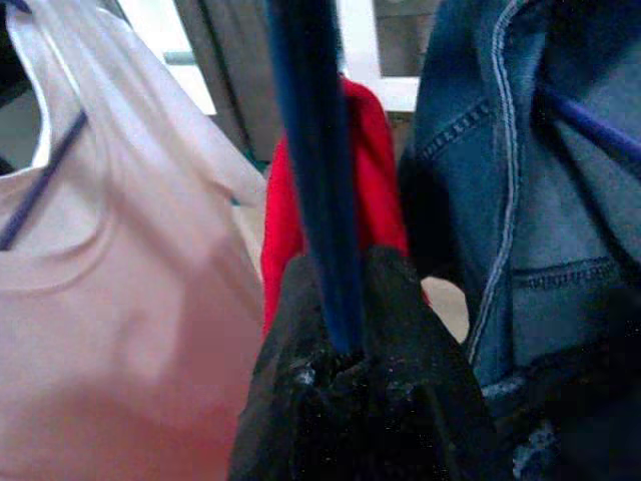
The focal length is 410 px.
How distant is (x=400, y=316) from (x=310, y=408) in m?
0.020

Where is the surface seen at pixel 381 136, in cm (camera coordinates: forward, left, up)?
(10.7, -1.6, 2.6)

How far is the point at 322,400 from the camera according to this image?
58 mm

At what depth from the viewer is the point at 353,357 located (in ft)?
0.208

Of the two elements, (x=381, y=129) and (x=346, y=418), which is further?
(x=381, y=129)

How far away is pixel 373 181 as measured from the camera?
0.103 m

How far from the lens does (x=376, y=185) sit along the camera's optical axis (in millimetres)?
103

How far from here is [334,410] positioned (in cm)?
5.9

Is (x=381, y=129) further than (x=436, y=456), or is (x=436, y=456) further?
(x=381, y=129)

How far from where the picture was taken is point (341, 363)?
0.063 m

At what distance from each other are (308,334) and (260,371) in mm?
10

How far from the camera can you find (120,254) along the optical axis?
1.021 feet

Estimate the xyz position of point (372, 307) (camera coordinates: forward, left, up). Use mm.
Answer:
(67, -9, -12)

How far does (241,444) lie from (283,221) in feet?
0.197

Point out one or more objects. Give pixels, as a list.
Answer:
- blue hanger [318, 180]

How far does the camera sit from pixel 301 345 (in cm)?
6.2
